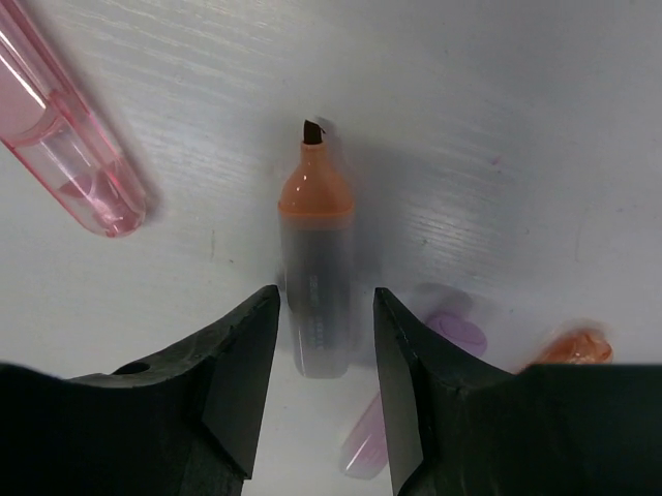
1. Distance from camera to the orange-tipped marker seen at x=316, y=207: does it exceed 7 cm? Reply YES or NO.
YES
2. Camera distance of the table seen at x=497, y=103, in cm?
11.4 cm
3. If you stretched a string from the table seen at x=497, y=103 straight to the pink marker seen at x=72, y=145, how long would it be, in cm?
12.2 cm
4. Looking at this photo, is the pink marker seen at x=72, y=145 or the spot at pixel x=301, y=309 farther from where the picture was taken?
the spot at pixel x=301, y=309
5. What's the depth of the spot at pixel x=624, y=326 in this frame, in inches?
6.4 in
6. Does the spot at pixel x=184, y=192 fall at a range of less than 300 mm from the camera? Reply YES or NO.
YES
